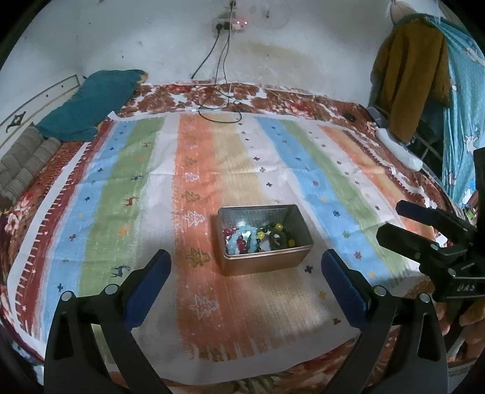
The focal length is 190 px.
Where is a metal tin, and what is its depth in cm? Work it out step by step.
Position in the image: (253, 215)
Edge pixels: (263, 205), (267, 271)
Span in pixels = √((267 − 263)² + (271 − 205)²) = 66 px
True span ≈ 11.0 cm
Depth = focal length × true span / span in pixels = 190 × 11.0 / 66 = 31.7 cm
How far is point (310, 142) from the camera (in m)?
0.678
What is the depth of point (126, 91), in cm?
67.8
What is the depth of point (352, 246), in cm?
35.2
